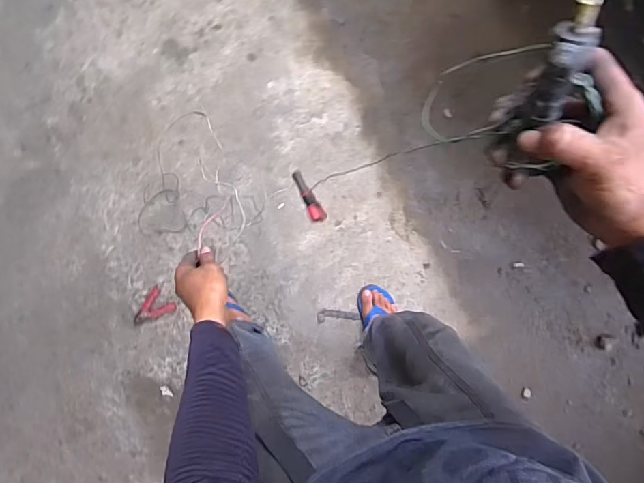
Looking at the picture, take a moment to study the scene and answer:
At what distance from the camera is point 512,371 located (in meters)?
1.48

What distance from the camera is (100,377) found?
1.29 meters

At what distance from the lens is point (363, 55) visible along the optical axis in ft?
4.45

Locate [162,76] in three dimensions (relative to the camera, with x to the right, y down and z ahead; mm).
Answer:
(-444, -461, 1267)

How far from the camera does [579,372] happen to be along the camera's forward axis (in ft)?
4.99

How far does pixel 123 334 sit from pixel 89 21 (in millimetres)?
879

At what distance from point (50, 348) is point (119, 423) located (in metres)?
0.29

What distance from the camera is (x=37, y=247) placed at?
1230 mm

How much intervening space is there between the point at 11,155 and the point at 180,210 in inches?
18.97

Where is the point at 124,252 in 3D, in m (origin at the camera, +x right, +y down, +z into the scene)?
(-0.555, 0.029, 1.270)

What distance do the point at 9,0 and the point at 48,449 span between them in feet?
4.11

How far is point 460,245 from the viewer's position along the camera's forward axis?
4.684 feet

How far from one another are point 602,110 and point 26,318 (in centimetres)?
140.6

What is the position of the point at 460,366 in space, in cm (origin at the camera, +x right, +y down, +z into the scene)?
(21.8, 19.8, 76.9)

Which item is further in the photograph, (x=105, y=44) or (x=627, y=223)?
(x=105, y=44)

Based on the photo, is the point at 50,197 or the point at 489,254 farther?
the point at 489,254

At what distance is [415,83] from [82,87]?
3.083 feet

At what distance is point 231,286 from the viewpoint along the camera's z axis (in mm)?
1321

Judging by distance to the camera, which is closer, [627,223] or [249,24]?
[627,223]

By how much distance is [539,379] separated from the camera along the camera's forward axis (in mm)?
1500

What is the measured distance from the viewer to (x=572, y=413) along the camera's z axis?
1.52 meters

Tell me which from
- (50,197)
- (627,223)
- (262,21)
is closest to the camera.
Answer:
(627,223)

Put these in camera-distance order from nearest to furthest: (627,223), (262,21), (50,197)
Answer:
(627,223) → (50,197) → (262,21)
